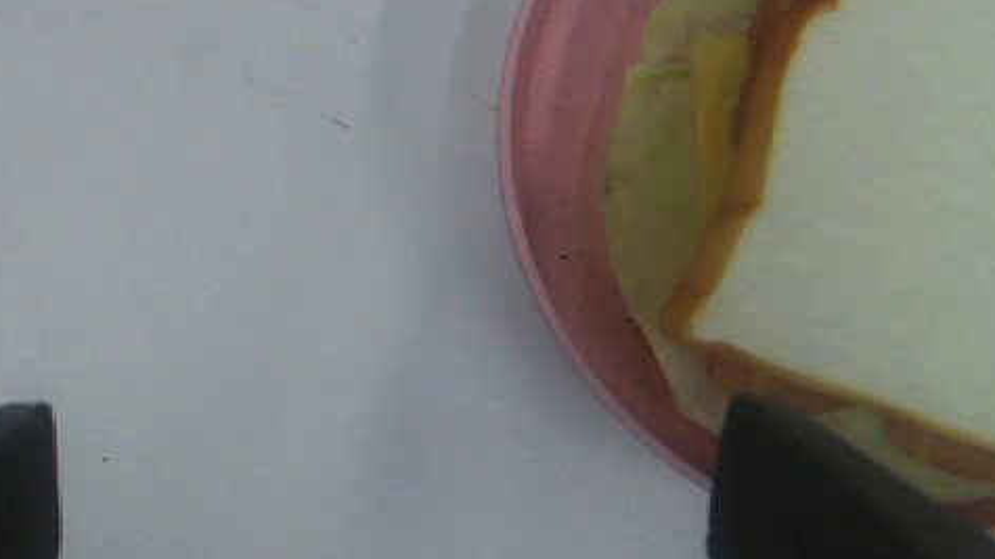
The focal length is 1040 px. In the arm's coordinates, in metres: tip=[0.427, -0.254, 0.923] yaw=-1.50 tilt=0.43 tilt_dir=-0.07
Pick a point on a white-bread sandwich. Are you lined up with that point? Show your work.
White-bread sandwich: pixel (889, 183)
Where the gripper would land: (329, 351)
Error right in the image ≈ 0.137 m
Error up in the image ≈ 0.046 m
Image right, in the arm's axes = (cos(yaw), sin(yaw)) = (cos(-1.50), sin(-1.50)) = (0.071, -0.997)
Image up, in the arm's axes = (-sin(yaw), cos(yaw)) = (0.997, 0.071)
Move = error right × image right + error up × image up = 0.137 × (0.071, -0.997) + 0.046 × (0.997, 0.071) = (0.056, -0.133) m
Target = tip + move = (0.427, -0.254) + (0.056, -0.133) = (0.483, -0.387) m
Length of the move = √(0.056² + (-0.133)²) = 0.144 m
Lined up (within 0.02 m)? 0.144 ≥ 0.02, so no
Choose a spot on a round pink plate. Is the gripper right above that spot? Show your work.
Round pink plate: pixel (554, 57)
Where the gripper would land: (329, 351)
Error right in the image ≈ 0.064 m
Error up in the image ≈ 0.086 m
Image right, in the arm's axes = (cos(yaw), sin(yaw)) = (cos(-1.50), sin(-1.50)) = (0.071, -0.997)
Image up, in the arm's axes = (-sin(yaw), cos(yaw)) = (0.997, 0.071)
Move = error right × image right + error up × image up = 0.064 × (0.071, -0.997) + 0.086 × (0.997, 0.071) = (0.090, -0.058) m
Target = tip + move = (0.427, -0.254) + (0.090, -0.058) = (0.517, -0.312) m
Length of the move = √(0.090² + (-0.058)²) = 0.107 m
Lined up (within 0.02 m)? 0.107 ≥ 0.02, so no
